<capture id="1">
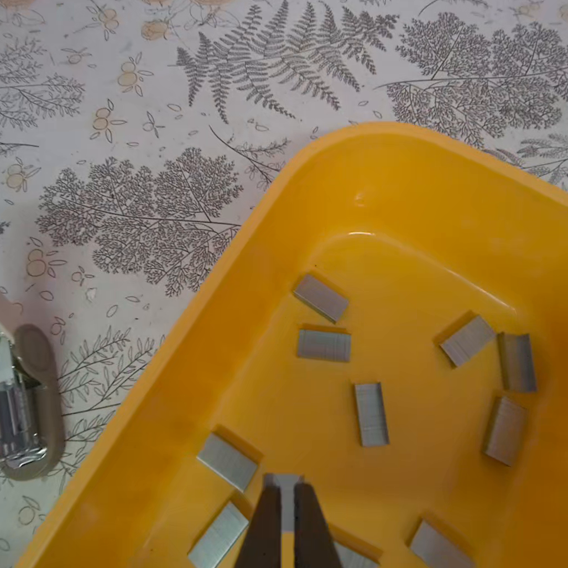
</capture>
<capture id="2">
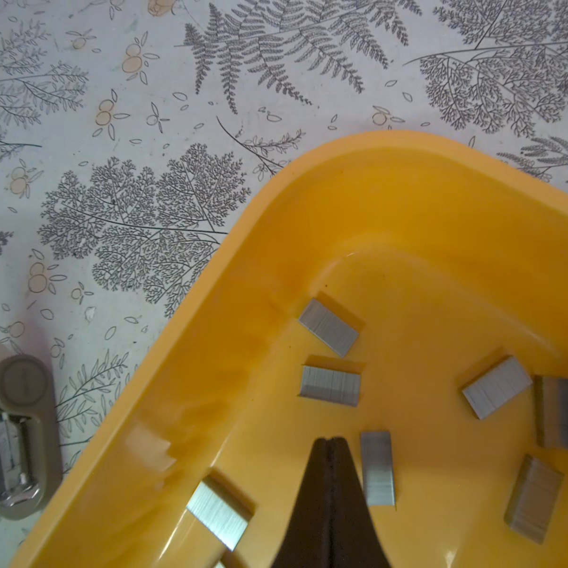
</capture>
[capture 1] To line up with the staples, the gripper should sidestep right.
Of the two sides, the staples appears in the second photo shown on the right.
